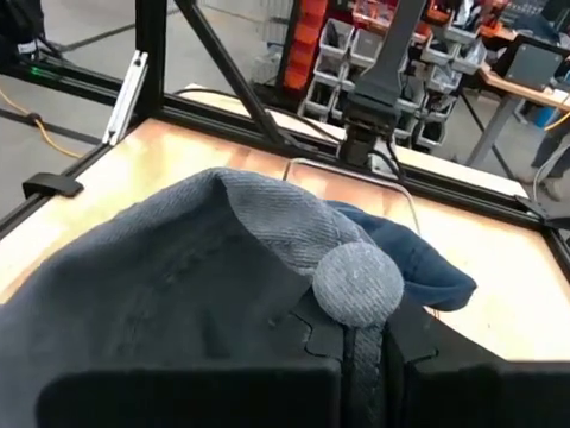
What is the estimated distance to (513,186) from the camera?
0.77 metres

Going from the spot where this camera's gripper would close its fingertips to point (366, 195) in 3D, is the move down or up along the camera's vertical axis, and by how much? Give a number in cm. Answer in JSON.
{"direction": "up", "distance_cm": 5.0}

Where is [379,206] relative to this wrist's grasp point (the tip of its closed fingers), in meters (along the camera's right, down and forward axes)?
(0.138, -0.032, 0.510)

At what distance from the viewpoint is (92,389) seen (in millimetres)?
36

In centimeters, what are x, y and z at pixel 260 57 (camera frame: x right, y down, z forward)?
(-17.5, -114.7, 282.7)

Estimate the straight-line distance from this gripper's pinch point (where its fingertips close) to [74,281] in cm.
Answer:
8.4

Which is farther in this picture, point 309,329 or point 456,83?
point 456,83

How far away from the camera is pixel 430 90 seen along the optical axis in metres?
2.10

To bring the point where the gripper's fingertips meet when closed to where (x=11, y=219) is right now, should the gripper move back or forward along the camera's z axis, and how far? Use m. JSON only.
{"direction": "forward", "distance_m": 0.332}

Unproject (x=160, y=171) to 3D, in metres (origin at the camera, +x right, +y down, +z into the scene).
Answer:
(-0.178, -0.061, 0.565)

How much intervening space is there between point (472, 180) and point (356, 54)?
1.57 metres

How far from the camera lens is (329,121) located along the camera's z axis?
2.33m

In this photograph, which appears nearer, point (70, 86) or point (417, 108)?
point (70, 86)

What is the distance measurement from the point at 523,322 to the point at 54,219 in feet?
1.94

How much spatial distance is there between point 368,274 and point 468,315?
18.12 inches

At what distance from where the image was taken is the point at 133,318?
4.99 inches

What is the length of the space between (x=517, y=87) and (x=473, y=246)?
71.20 inches

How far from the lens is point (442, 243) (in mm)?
579

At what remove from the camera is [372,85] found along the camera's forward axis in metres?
0.59

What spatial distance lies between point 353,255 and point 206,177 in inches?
1.93

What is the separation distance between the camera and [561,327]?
1.601ft

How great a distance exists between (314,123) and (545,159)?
99.80 inches

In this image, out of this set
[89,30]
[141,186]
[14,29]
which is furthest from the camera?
[89,30]

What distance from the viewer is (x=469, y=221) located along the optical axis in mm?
646

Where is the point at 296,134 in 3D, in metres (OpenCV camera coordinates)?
(0.022, -0.146, 0.708)

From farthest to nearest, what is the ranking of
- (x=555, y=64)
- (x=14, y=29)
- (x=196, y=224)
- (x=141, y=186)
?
(x=555, y=64) > (x=14, y=29) > (x=141, y=186) > (x=196, y=224)
